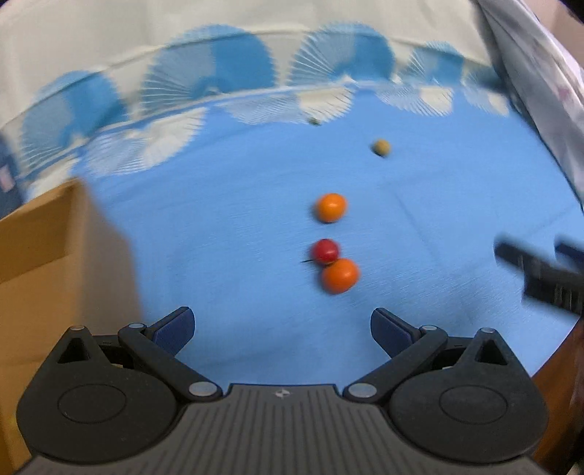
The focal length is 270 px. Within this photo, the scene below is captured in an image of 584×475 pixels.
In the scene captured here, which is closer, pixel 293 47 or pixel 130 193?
pixel 130 193

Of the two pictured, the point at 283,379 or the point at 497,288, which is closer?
the point at 283,379

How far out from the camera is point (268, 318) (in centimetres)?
27.1

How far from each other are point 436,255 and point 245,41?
48.2 cm

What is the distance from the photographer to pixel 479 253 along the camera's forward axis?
30.3cm

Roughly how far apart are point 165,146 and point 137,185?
8.7 centimetres

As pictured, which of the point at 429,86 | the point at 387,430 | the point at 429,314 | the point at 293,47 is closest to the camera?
the point at 387,430

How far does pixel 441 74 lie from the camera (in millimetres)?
558

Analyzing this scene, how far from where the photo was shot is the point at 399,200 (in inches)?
13.75

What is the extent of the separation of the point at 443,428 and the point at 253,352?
23.1cm

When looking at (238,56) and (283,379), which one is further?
(238,56)

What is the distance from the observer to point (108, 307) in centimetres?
19.7

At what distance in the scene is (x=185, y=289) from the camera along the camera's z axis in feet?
0.943

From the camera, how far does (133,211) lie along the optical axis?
34.6cm

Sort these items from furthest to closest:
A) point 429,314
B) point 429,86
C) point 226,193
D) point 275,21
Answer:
point 429,86
point 275,21
point 226,193
point 429,314

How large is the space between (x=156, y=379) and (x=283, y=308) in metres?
0.220

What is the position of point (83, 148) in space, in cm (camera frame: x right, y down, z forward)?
(-40.9, -19.6, 41.5)

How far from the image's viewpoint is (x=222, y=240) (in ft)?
1.046

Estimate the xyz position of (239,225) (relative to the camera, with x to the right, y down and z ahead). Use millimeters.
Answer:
(-55, -23, 329)

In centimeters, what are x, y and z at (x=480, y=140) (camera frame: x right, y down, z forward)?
(42.2, -22.3, 43.9)

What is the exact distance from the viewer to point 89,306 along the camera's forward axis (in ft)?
0.540

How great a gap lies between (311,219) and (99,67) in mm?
466

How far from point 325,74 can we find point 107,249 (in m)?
0.525
